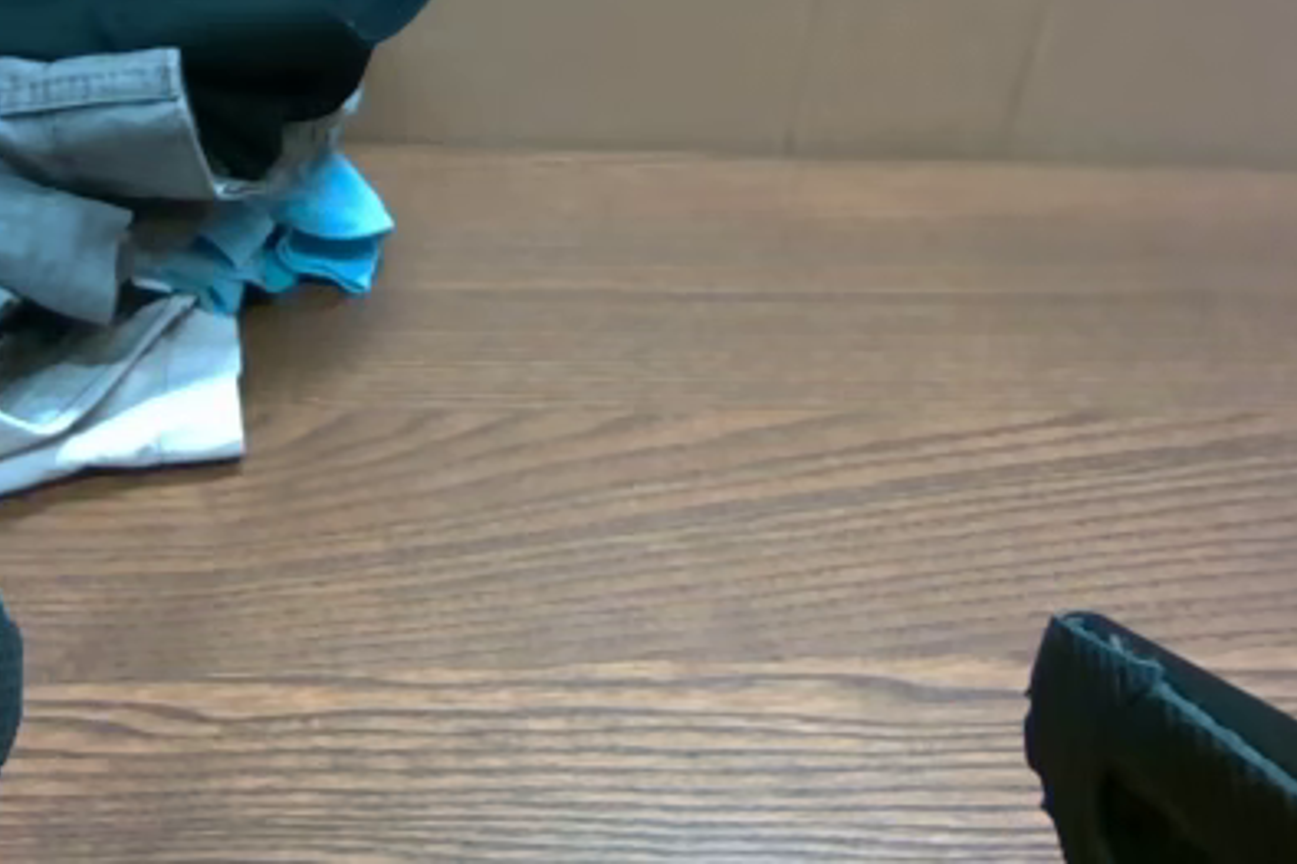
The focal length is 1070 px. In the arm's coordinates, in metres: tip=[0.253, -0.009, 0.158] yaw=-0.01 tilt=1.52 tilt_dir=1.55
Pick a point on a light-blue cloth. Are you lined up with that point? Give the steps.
Light-blue cloth: at (307, 234)
Going straight down, the gripper lands: below the picture
Gap right in the picture ≈ -0.087 m
Gap up in the picture ≈ 0.351 m
Picture right, in the arm's axes = (cos(yaw), sin(yaw)) = (cos(-0.01), sin(-0.01)) = (1.000, -0.010)
Picture up, in the arm's axes = (-sin(yaw), cos(yaw)) = (0.010, 1.000)
Move = gap right × picture right + gap up × picture up = -0.087 × (1.000, -0.010) + 0.351 × (0.010, 1.000) = (-0.083, 0.352) m
Goal = tip + move = (0.253, -0.009) + (-0.083, 0.352) = (0.170, 0.343) m
Distance to move = √((-0.083)² + 0.352²) = 0.362 m
Lined up (within 0.02 m)? 0.362 ≥ 0.02, so no
